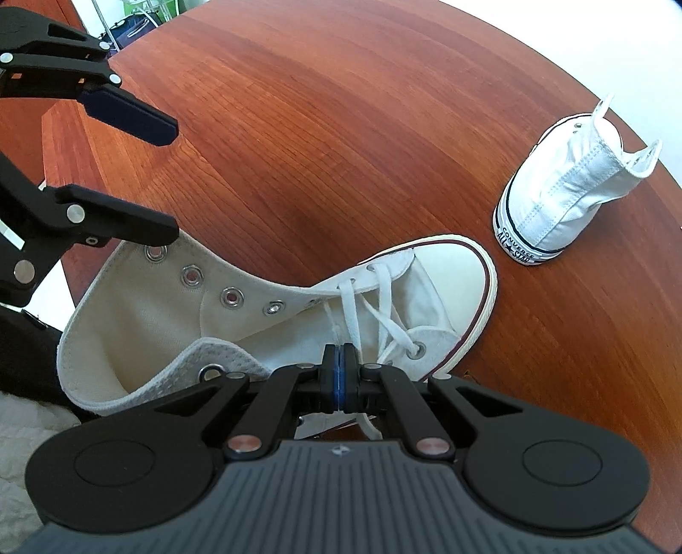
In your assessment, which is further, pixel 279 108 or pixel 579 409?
pixel 279 108

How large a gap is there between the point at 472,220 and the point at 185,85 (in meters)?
0.352

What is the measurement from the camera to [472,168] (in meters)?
0.250

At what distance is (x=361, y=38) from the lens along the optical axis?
1.074 ft

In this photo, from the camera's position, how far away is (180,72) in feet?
1.050

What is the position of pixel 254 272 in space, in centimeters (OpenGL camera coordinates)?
(-5.9, -0.1, -22.2)

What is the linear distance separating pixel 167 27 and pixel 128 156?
0.355 metres

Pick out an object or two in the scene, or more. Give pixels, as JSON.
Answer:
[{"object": "white lace", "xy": [354, 311]}]

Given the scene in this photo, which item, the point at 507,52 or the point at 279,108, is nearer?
the point at 279,108

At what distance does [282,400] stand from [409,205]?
19.8cm

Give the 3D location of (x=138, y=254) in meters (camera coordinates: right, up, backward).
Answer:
(-0.092, 0.008, -0.127)

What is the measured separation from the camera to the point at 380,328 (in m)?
0.166

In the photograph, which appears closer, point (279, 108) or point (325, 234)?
point (325, 234)

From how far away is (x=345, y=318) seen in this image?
0.164 meters

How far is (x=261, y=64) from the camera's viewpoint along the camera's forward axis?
1.022 ft

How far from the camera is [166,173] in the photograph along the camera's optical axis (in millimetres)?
259

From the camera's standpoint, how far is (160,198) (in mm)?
249

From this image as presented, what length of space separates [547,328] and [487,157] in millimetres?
158
